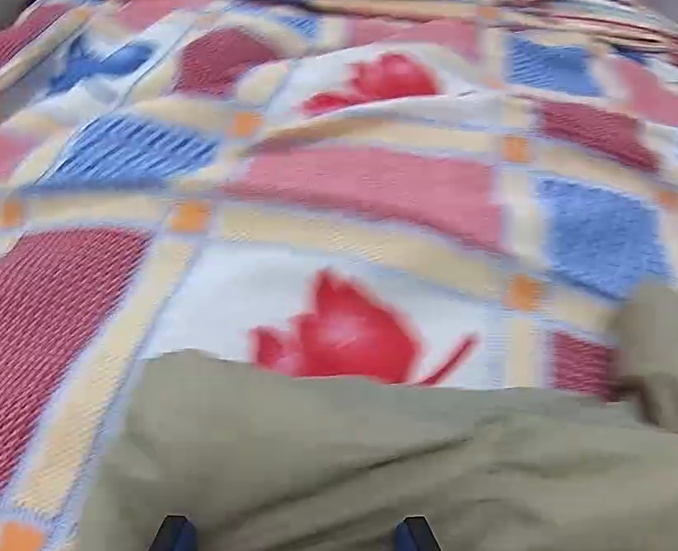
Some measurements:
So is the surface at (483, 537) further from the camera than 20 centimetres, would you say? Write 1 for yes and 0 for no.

0

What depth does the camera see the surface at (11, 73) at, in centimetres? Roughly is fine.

35 centimetres

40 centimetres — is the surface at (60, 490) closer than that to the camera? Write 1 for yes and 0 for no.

1

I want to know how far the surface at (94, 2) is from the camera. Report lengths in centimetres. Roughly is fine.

49 centimetres

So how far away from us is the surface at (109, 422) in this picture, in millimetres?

180 millimetres

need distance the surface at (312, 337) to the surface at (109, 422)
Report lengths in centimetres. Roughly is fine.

9 centimetres

